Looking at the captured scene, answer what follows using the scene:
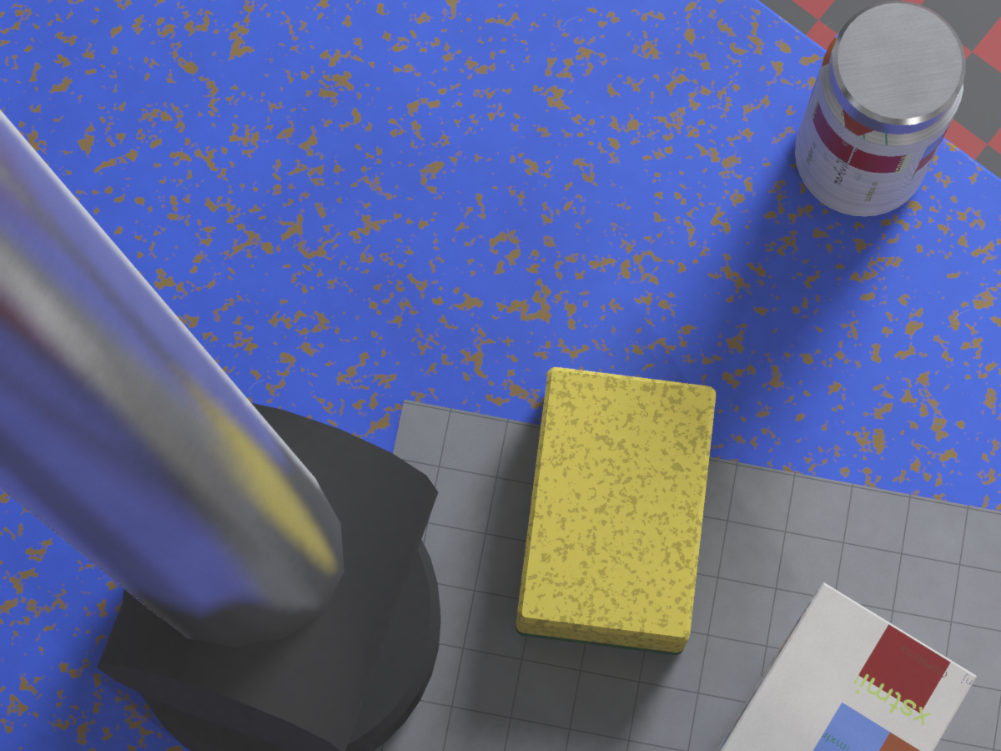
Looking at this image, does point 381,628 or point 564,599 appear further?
point 564,599

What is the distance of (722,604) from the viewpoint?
46.94 inches

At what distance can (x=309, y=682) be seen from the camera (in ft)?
3.397

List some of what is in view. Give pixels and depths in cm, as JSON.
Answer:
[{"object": "jar", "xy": [880, 108], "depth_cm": 113.0}]

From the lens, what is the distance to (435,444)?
1.210 meters

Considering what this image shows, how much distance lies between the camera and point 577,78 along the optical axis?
1.258m

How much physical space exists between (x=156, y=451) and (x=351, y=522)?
0.682 feet

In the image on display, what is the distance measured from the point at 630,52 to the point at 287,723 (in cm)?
39.0

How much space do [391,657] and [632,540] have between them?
0.377 ft

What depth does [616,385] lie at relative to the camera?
118.2 centimetres

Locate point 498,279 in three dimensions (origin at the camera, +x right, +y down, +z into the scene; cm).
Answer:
(-0.1, -4.3, 123.1)

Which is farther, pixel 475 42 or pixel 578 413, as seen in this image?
pixel 475 42

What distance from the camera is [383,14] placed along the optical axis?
1.265 meters

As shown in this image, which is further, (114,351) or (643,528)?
(643,528)

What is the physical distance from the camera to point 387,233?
1.237 m

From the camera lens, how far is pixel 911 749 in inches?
39.96

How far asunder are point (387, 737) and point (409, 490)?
144 mm

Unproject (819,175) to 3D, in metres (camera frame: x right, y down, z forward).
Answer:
(0.143, -0.089, 1.214)
